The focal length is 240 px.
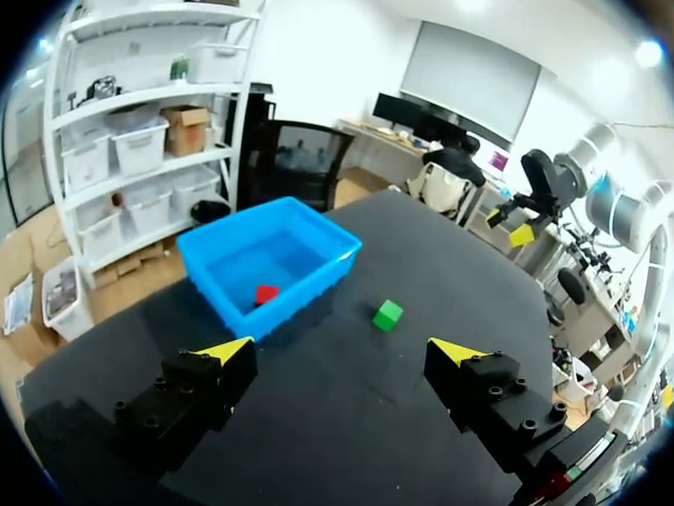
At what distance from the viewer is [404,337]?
0.332 metres

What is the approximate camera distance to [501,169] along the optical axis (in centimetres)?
230.6

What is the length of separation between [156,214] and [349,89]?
2.495 metres

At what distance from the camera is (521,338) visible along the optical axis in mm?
387

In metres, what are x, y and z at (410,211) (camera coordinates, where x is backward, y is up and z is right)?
(-0.720, 0.134, 0.235)

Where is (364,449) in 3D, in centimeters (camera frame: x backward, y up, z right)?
(-18.9, -21.5, 2.9)

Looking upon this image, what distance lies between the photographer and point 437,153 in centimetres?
178.5

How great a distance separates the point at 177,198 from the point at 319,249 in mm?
1232

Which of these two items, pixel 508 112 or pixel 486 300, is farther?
pixel 508 112

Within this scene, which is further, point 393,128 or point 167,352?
point 393,128

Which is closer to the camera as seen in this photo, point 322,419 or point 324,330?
point 322,419

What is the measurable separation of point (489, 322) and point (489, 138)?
3.228 m

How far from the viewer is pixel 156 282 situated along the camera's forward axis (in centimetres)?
103.0

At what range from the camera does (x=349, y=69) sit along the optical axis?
6.978ft

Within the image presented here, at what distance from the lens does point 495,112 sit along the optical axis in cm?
224.4

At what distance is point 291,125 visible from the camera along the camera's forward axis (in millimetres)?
942

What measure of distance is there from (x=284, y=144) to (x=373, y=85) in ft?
8.053
